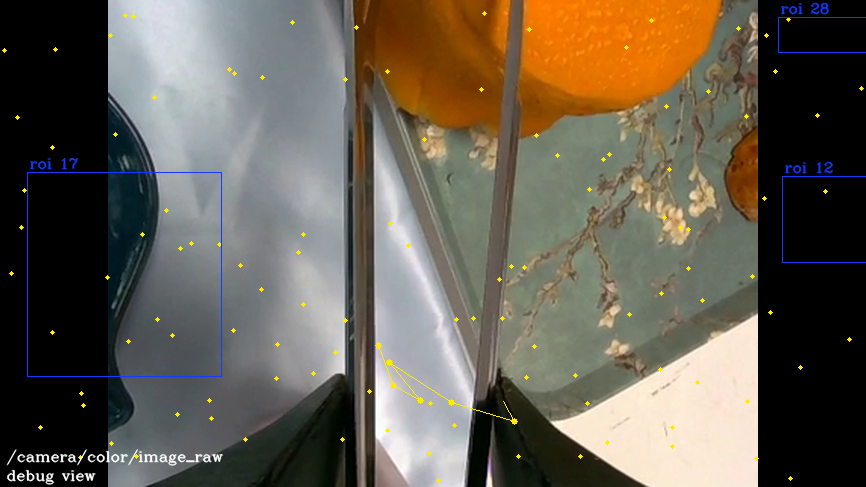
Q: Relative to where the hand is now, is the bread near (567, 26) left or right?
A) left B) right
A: B
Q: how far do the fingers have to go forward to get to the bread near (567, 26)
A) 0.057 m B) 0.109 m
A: B
